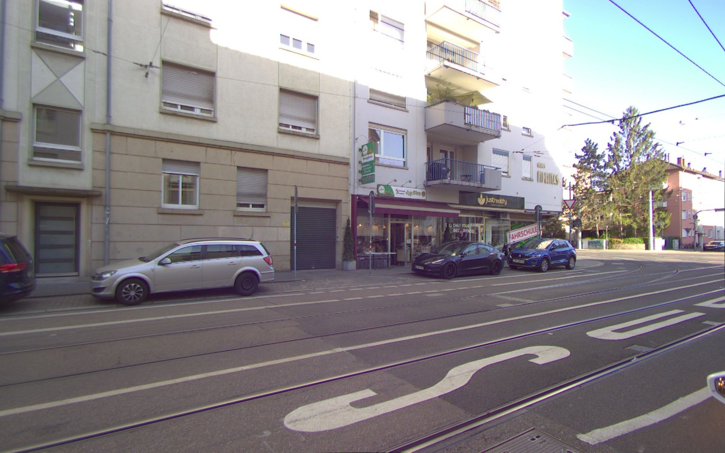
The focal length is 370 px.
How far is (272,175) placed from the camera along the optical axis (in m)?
14.7

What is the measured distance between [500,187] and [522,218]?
5009 mm

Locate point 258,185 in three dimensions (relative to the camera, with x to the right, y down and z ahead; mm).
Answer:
(-4224, -1645, 14630)

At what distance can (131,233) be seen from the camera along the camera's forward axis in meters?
12.1

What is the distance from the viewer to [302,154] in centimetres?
1535

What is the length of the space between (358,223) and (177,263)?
9763 millimetres

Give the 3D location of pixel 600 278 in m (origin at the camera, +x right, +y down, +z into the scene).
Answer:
(8.08, 1.63, 12.78)

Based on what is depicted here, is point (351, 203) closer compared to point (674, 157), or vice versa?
point (351, 203)

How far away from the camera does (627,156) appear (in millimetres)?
51780

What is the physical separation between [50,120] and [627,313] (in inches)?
712

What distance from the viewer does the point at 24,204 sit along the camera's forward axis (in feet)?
35.0

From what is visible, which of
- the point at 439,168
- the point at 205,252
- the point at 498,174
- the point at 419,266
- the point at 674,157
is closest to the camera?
the point at 205,252

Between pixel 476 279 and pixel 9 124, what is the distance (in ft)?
49.2

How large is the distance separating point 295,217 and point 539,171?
58.0 ft

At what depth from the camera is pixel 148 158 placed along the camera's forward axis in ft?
40.6

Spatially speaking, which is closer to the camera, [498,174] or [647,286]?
[647,286]

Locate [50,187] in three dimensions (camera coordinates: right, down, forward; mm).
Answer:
(-9065, -1151, 10702)

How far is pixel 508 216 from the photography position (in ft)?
84.4

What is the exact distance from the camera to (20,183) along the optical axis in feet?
33.9

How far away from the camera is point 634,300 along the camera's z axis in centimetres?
861

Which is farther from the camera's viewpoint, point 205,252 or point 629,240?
point 629,240

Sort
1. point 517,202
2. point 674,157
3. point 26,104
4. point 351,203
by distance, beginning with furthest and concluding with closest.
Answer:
point 674,157 → point 517,202 → point 351,203 → point 26,104

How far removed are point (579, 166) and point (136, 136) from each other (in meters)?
61.1
